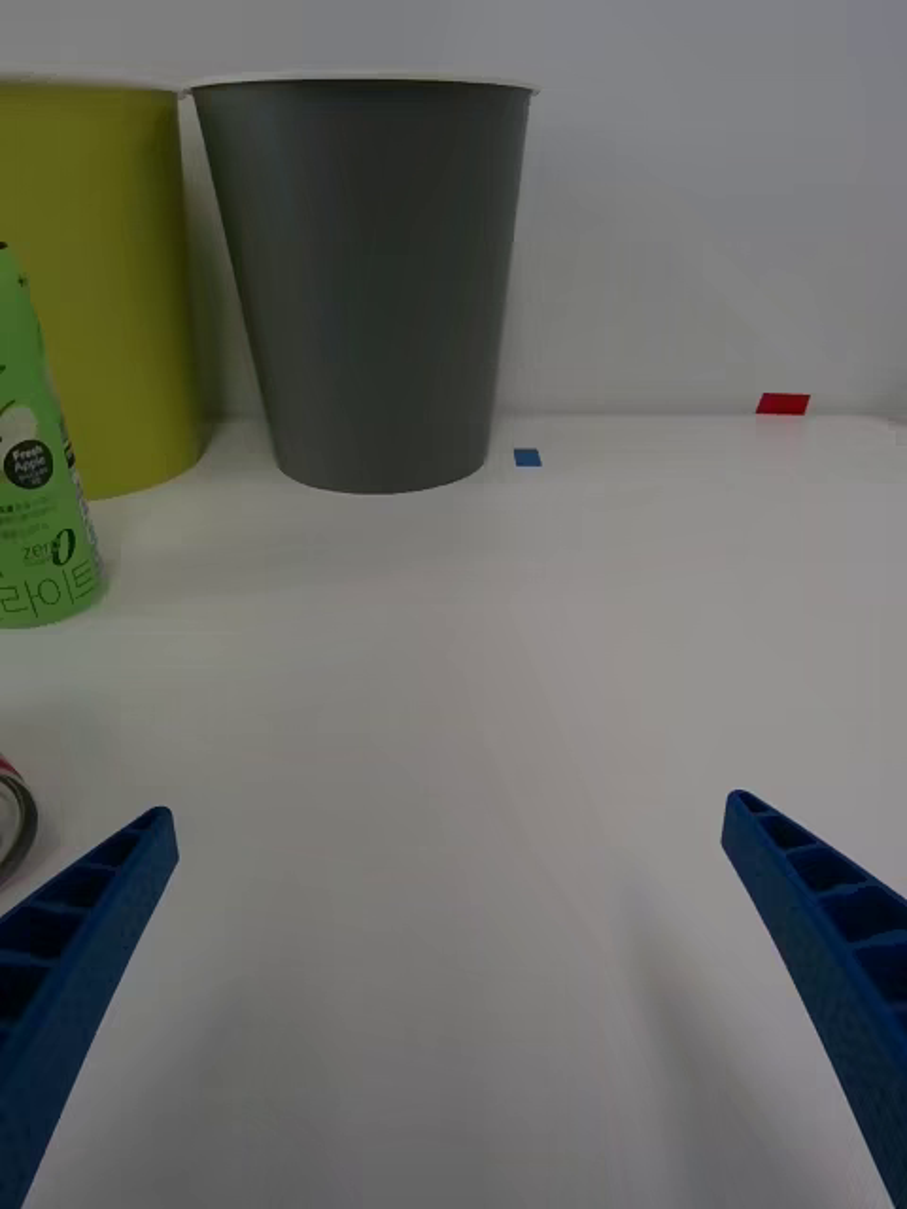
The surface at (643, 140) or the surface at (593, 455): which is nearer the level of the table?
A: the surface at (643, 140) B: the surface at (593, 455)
B
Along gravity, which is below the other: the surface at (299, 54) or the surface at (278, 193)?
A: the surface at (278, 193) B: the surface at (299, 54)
A
